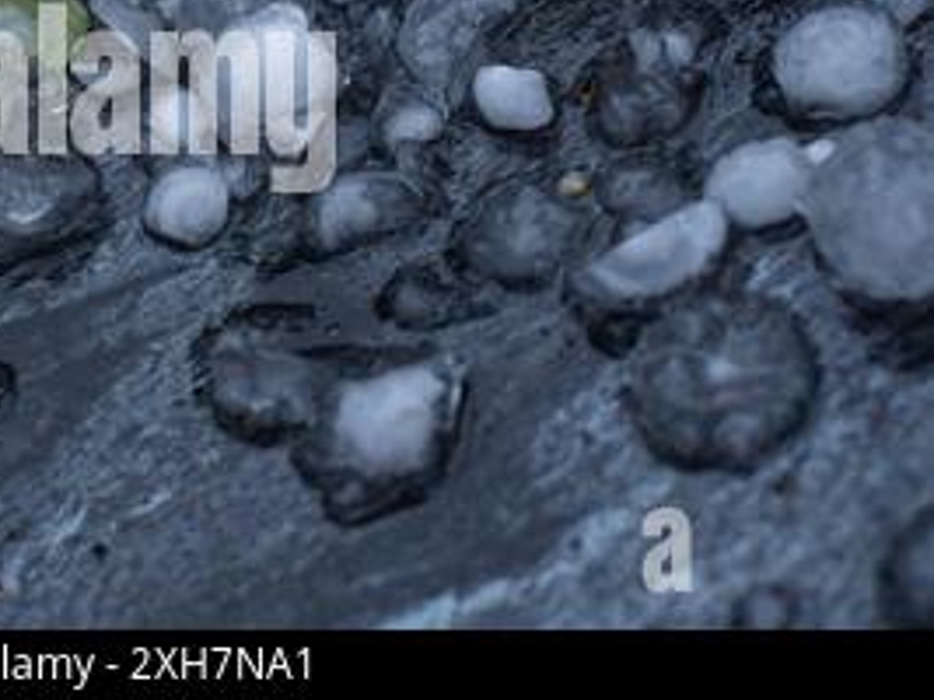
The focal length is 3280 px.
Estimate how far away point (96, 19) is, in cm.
28.2
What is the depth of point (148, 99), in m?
0.28
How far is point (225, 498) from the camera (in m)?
0.25
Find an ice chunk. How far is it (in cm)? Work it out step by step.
Location: (722, 383)
Edges: (631, 411), (813, 355)
Apparent span = √((813 − 631)² + (411 − 355)²) = 190 px
Physical span ≈ 1.4 cm
Depth = focal length × physical span ÷ apparent span = 3280 × 1.4 ÷ 190 = 24.2 cm
